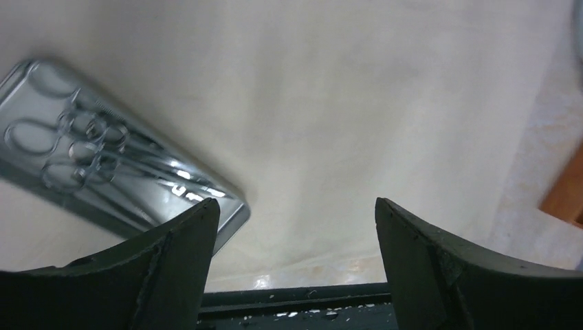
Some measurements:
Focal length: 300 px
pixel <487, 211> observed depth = 45.1 cm.
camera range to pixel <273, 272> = 35.1 cm.
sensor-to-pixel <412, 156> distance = 35.7 cm.
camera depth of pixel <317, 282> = 38.6 cm.
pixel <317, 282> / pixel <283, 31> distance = 30.1 cm.
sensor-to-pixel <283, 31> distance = 25.6 cm.
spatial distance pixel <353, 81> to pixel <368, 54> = 2.9 cm.
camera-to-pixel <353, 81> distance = 29.5 cm.
